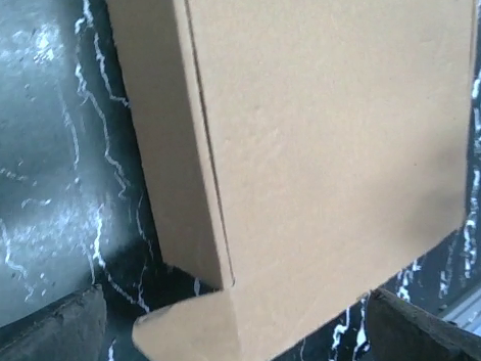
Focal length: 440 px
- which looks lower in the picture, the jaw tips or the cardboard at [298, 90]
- the jaw tips
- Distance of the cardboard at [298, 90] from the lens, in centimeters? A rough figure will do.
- around 22 cm
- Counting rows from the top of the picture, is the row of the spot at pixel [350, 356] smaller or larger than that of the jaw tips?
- larger
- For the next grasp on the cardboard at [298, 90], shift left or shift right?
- right
